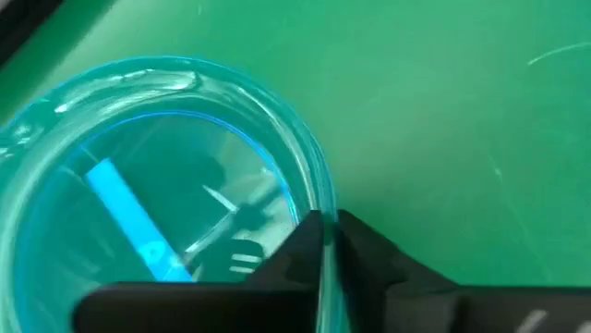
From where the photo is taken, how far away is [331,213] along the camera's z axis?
0.11 metres

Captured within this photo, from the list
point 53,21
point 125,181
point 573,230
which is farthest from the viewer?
point 53,21

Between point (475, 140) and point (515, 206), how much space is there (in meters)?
0.03

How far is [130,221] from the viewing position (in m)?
0.12

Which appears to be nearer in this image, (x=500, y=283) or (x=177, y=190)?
(x=500, y=283)

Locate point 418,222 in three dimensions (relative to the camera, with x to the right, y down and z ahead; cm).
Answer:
(4.4, 1.9, 10.8)

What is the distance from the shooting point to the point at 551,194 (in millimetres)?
104

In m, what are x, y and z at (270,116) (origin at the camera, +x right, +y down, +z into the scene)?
(-0.011, -0.022, 0.120)

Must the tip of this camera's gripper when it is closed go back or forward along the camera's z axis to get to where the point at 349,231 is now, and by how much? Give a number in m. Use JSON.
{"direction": "back", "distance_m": 0.024}

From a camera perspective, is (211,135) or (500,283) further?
(211,135)

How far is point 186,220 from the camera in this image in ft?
0.39

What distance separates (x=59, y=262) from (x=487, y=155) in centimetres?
17.5

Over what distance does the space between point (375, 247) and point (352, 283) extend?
0.043ft

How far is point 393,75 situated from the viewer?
0.12 m

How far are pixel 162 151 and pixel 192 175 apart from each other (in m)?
0.02

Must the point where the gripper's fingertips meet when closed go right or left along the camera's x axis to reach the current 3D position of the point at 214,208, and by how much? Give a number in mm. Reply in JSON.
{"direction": "left", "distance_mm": 43}

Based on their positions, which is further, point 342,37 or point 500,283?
point 342,37

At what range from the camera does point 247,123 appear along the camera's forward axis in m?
0.12

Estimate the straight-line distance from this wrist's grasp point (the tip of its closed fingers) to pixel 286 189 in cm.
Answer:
1.9

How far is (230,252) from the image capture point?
0.376 feet

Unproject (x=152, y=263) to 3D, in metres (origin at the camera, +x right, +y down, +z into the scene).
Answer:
(-0.057, 0.037, 0.117)

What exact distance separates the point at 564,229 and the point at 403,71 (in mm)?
79

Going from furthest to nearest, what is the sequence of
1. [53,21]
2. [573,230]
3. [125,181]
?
[53,21], [125,181], [573,230]

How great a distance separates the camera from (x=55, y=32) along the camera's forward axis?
148mm

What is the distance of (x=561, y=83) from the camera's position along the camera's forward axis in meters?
0.11

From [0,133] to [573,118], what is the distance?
0.24 m

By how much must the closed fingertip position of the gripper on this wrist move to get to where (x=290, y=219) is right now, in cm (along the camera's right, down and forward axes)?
(-1.3, 0.0, 0.4)
